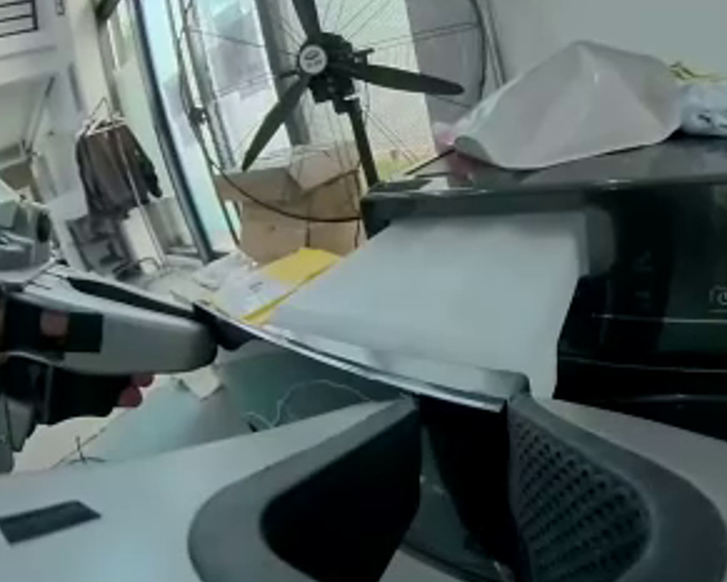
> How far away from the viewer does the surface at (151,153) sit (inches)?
117.0 in.
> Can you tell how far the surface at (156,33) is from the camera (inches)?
87.7 in.
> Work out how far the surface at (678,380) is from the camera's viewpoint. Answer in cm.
19.9 cm.
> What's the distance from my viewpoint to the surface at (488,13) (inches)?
28.6 in.
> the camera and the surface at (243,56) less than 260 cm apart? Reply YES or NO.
YES.
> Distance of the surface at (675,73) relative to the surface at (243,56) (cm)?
203.1 cm.
